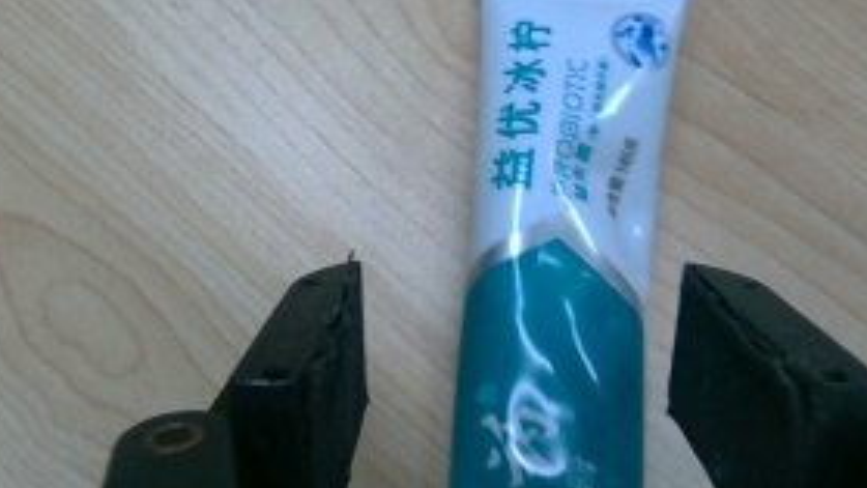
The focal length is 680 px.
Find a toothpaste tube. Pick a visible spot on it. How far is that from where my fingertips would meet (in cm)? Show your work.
Where the fingertips would meet: pixel (515, 309), depth ≈ 11.2 cm
Toothpaste tube: pixel (579, 17), depth ≈ 13.5 cm
Forward = object depth - fingertip depth = 13.5 - 11.2 = 2.3 cm
Right of the fingertips ≈ 1.5 cm
Down from the fingertips ≈ -5.7 cm
Straight-line distance = √(forward² + right² + down²) = √(2.3² + 1.5² + (-5.7)²) = 6.3 cm
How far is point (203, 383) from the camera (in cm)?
13.2
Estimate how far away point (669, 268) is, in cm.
14.0
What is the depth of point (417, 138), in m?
0.14
